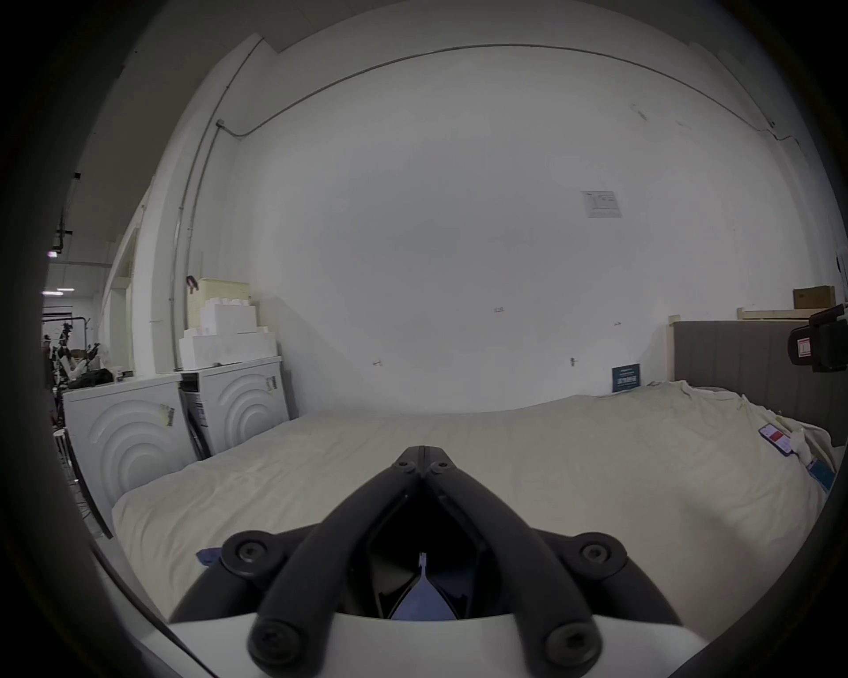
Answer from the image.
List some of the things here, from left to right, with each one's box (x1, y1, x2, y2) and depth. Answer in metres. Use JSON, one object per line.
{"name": "white foam block", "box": [179, 332, 277, 371], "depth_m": 1.154}
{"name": "white washing machine", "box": [181, 356, 289, 455], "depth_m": 0.927}
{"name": "white foam block", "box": [200, 302, 257, 335], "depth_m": 0.959}
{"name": "white paper sign", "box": [582, 191, 621, 218], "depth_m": 0.984}
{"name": "dark blue box", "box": [612, 364, 640, 392], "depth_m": 0.991}

